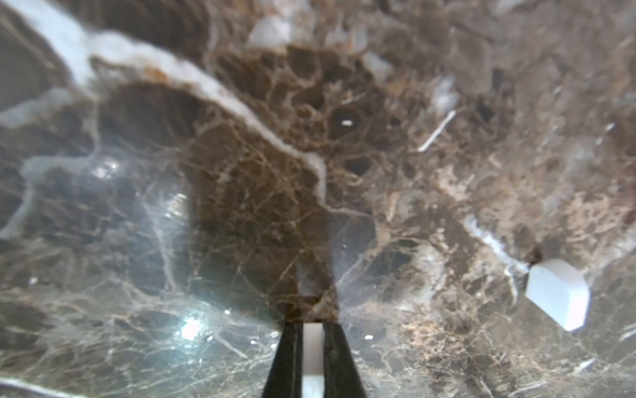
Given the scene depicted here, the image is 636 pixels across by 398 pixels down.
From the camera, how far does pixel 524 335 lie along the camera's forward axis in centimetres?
12.9

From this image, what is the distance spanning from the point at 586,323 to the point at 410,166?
14.6 centimetres

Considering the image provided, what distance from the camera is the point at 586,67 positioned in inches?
2.70

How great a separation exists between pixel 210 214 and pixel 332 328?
0.06 metres

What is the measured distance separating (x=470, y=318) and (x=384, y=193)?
79mm

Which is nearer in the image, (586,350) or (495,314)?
(495,314)

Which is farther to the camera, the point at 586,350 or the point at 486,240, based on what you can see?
the point at 586,350

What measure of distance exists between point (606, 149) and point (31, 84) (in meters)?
0.15

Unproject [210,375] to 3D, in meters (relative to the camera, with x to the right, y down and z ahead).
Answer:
(-0.042, 0.065, 0.099)

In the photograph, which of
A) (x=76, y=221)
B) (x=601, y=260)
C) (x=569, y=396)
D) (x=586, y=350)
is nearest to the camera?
(x=76, y=221)

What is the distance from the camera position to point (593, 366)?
16.2cm

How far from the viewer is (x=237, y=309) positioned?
8.5cm

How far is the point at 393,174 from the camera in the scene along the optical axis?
0.07 meters

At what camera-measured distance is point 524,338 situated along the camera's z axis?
0.13 meters

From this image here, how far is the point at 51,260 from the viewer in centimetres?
6.5

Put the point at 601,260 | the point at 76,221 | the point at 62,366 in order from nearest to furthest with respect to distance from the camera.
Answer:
the point at 76,221 < the point at 62,366 < the point at 601,260

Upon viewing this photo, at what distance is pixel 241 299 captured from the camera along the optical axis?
0.275ft

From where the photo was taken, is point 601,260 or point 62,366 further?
point 601,260

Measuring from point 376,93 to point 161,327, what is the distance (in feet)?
0.31

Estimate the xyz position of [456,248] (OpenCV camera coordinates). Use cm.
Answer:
(4.9, 1.6, 9.1)

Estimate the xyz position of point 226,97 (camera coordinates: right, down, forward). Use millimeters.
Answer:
(-20, -21, 56)

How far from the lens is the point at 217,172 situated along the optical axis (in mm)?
63
